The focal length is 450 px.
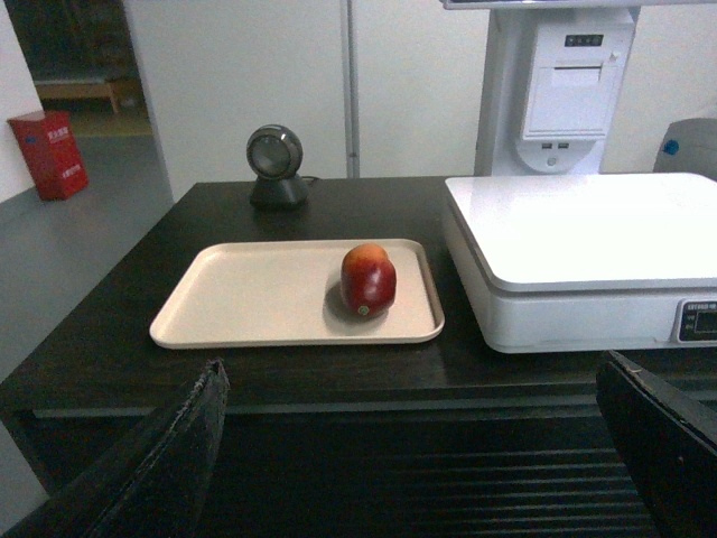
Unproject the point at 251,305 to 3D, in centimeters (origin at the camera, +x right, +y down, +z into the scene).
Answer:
(-13.2, 3.0, 50.7)

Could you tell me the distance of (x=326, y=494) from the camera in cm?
44.1

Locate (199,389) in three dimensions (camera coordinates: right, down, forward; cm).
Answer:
(-3.3, 2.1, 8.7)

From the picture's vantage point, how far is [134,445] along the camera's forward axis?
0.073m

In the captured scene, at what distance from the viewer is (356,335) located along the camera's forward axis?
454mm

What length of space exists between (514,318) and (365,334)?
0.483 feet

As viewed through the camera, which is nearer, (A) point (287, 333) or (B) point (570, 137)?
(A) point (287, 333)

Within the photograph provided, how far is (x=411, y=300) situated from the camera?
50.6cm

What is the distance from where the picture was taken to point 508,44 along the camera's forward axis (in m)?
0.601

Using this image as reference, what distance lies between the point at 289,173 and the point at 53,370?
0.451 m

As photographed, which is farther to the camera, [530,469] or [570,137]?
[570,137]

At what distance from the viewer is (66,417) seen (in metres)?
0.412

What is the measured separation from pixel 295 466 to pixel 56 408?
0.220m

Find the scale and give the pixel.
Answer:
(583, 241)

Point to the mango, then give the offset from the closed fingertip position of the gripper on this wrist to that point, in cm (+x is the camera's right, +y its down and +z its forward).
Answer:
[370,280], offset (-0.8, -2.1, 35.5)

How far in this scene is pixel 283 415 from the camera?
404mm

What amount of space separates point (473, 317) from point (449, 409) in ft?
0.362

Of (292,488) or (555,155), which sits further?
(555,155)

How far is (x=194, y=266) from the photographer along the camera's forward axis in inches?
22.37
